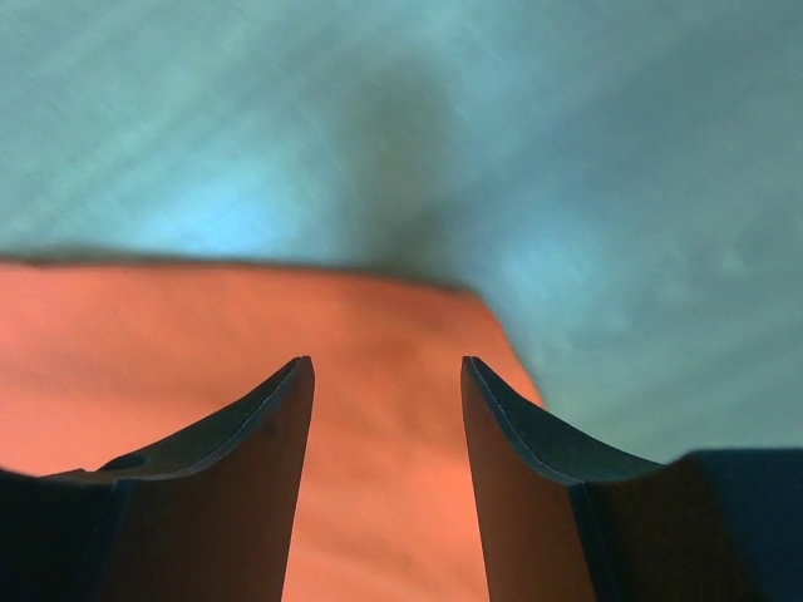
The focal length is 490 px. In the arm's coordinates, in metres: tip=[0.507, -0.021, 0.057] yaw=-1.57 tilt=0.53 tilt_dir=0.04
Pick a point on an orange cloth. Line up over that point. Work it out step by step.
Orange cloth: pixel (118, 356)
Going straight down, the gripper lands at: (390, 323)
Offset right in the picture ≈ -0.105 m
Offset up in the picture ≈ -0.013 m
Picture right, in the arm's axes = (cos(yaw), sin(yaw)) = (cos(-1.57), sin(-1.57)) = (0.001, -1.000)
Picture up, in the arm's axes = (-sin(yaw), cos(yaw)) = (1.000, 0.001)
Move = offset right * picture right + offset up * picture up = -0.105 * (0.001, -1.000) + (-0.013) * (1.000, 0.001) = (-0.013, 0.105) m
Goal = tip + move = (0.507, -0.021) + (-0.013, 0.105) = (0.494, 0.084) m
Distance to move = sqrt((-0.013)^2 + 0.105^2) = 0.106 m
Already lined up (within 0.02 m)? 0.106 >= 0.02, so no
